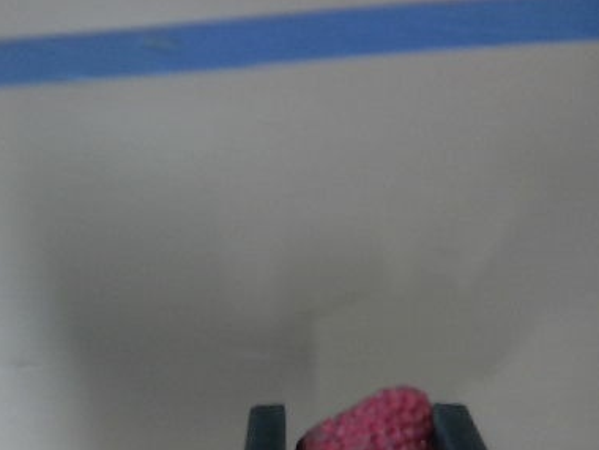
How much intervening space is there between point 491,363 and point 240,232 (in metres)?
0.070

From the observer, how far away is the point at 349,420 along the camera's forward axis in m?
0.151

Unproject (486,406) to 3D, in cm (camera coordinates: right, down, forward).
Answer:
(4.8, 4.6, 18.6)

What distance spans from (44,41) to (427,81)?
87 millimetres

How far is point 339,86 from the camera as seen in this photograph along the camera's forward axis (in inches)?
6.61

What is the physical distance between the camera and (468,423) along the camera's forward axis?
0.463ft

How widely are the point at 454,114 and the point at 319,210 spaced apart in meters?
0.038

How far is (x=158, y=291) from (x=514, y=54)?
0.332 feet

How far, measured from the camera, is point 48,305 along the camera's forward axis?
19.0 centimetres

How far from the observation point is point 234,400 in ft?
0.632

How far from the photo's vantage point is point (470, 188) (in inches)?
6.74

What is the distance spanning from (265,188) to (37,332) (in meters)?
0.073

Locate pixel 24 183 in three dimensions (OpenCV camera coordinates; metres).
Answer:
(-0.067, -0.010, 0.181)

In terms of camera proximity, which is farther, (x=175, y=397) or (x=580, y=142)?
(x=175, y=397)

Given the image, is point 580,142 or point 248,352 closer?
point 580,142

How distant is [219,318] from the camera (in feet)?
0.612

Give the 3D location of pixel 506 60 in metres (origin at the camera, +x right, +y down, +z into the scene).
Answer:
(0.045, -0.036, 0.163)

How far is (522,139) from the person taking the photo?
167 mm

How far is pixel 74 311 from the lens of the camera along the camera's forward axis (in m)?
0.190

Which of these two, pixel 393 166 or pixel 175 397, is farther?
pixel 175 397

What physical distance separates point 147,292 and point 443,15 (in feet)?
0.317
